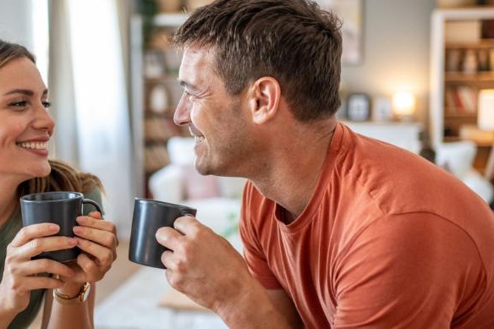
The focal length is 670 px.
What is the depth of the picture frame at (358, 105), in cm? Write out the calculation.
Edge pixels: (358, 92), (358, 121)
Actual span: about 29.7 cm
Span in pixels = 121 - 92 = 29 px
Depth = focal length * actual span / span in pixels = 670 * 29.7 / 29 = 686.2 cm
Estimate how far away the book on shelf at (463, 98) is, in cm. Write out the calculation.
Edge pixels: (445, 100), (477, 100)
Actual span: about 30.8 cm
Span in pixels = 477 - 445 = 32 px
Depth = focal length * actual span / span in pixels = 670 * 30.8 / 32 = 644.9 cm
